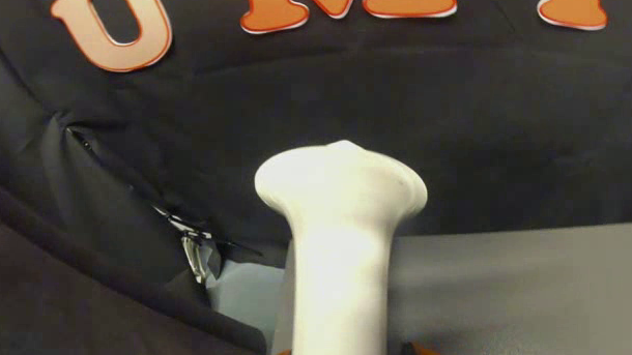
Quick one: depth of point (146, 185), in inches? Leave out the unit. 43.4
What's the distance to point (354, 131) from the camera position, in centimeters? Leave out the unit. 79.9
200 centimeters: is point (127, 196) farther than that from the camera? No
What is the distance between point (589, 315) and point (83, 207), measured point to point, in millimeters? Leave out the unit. 1294
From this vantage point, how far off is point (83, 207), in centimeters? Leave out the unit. 98.0
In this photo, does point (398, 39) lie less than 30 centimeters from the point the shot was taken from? No
